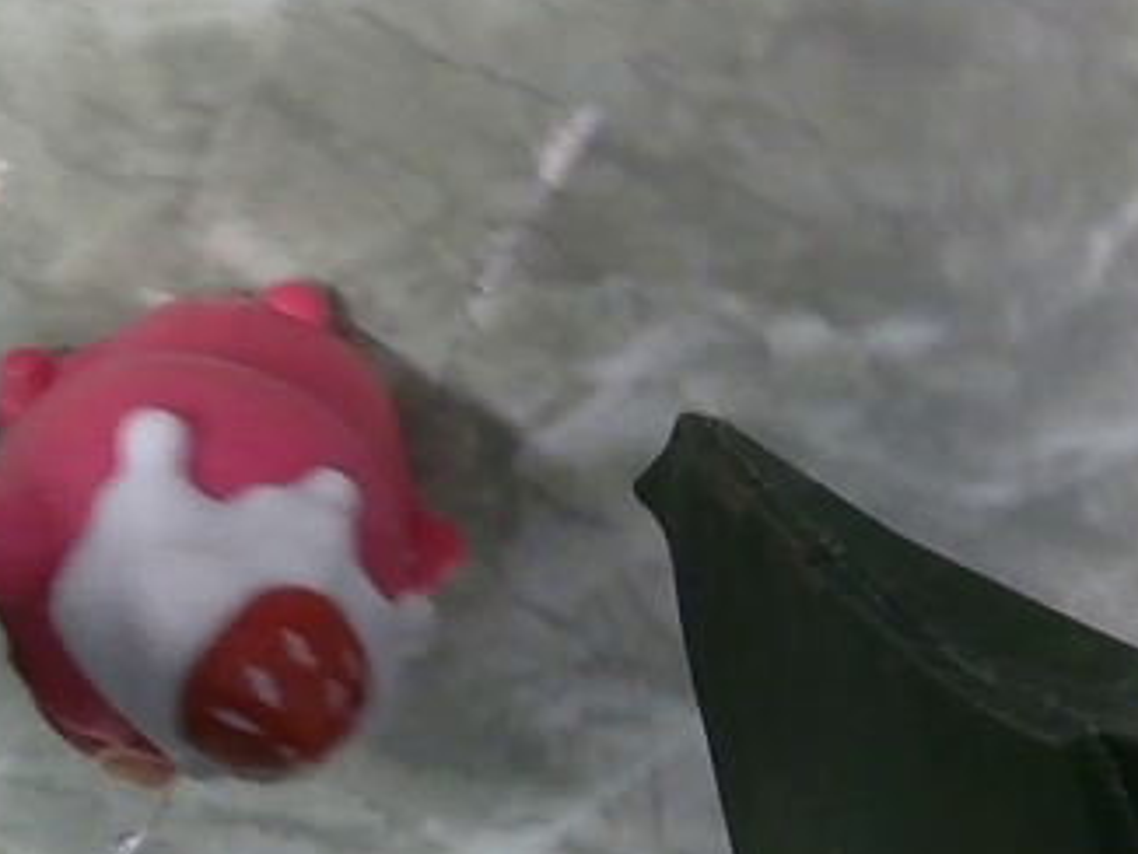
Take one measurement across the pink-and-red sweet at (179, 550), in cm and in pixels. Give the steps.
Real size ≈ 3.9 cm
Edge pixels: (8, 636), (400, 440)
Size in pixels = √((400 - 8)² + (636 - 440)²) = 438 px
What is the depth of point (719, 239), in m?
0.145
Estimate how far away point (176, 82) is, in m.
0.145
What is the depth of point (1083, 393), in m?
0.146
